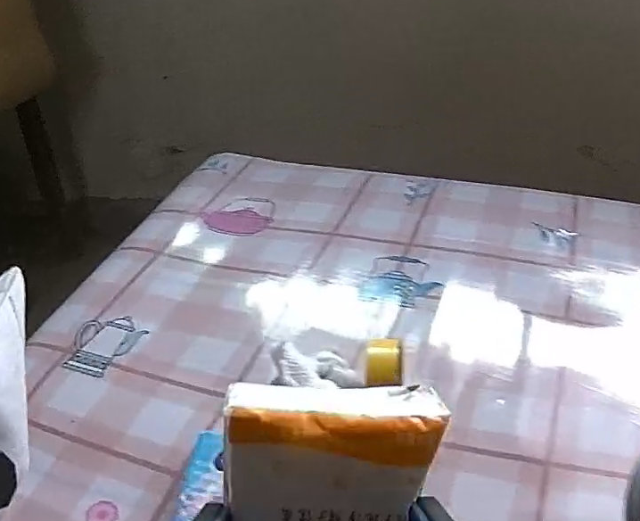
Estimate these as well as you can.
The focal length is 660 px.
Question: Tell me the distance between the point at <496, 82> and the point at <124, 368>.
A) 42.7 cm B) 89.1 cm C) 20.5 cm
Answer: B) 89.1 cm

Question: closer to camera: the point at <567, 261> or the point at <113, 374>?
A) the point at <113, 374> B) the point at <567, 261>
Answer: A) the point at <113, 374>

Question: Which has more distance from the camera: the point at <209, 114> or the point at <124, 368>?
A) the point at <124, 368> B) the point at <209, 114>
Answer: B) the point at <209, 114>

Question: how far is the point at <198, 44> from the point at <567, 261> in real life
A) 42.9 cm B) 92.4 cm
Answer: B) 92.4 cm

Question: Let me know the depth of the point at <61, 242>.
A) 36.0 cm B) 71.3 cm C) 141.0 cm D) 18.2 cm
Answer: C) 141.0 cm

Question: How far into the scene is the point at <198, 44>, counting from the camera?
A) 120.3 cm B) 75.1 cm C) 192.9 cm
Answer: A) 120.3 cm

